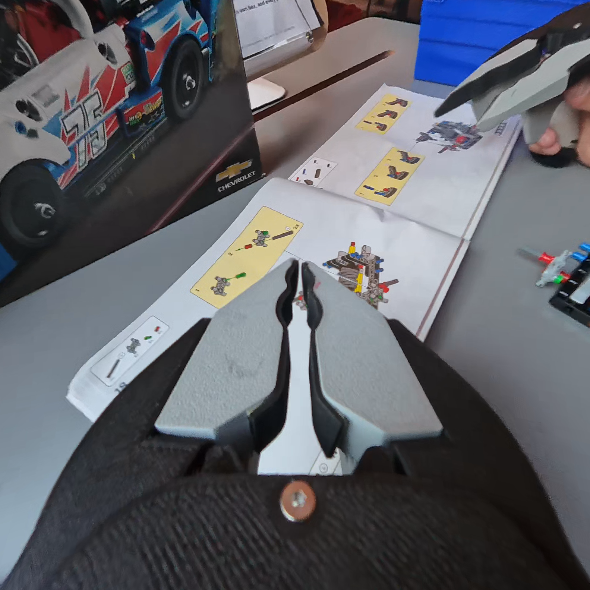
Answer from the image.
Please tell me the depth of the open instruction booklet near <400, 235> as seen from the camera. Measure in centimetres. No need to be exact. 25
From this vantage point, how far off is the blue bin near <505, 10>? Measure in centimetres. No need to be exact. 34
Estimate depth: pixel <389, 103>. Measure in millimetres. 408
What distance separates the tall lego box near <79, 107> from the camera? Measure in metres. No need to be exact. 0.21
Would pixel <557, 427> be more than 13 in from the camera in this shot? no
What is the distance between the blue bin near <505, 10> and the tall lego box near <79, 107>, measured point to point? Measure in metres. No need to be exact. 0.47
